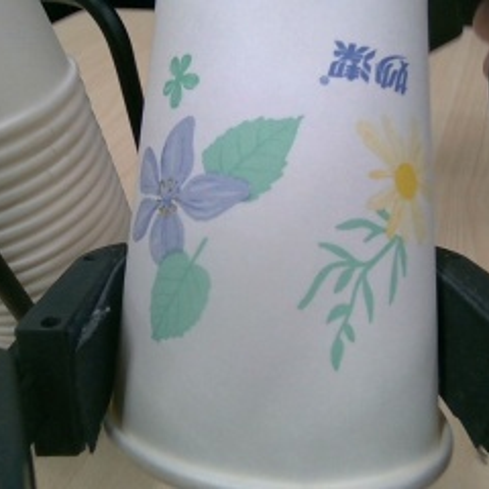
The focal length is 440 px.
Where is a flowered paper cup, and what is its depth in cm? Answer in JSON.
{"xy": [276, 386], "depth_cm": 5.6}
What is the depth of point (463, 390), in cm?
6.9
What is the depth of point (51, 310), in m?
0.067
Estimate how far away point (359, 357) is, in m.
0.058
